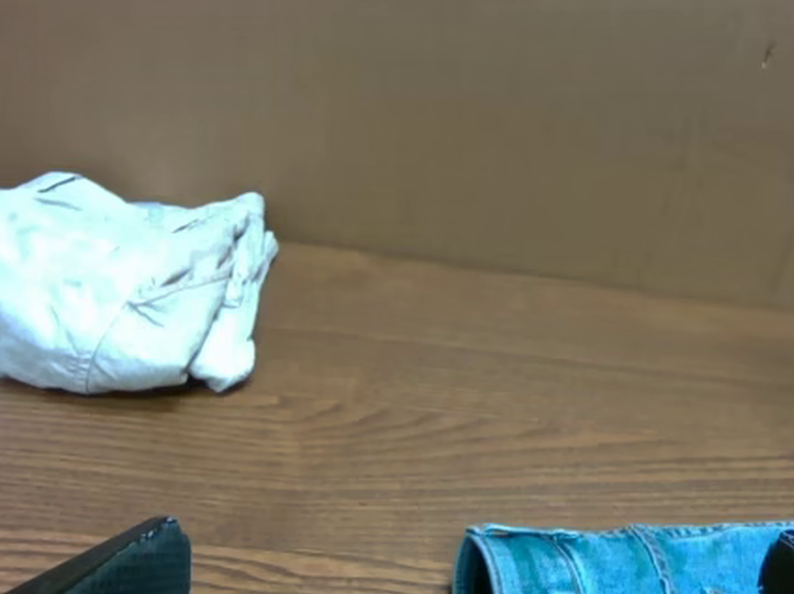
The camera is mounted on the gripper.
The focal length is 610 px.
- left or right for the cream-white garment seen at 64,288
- Left
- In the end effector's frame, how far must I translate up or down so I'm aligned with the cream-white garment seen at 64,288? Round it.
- 6 centimetres down
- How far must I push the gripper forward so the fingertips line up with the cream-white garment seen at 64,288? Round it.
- 27 centimetres
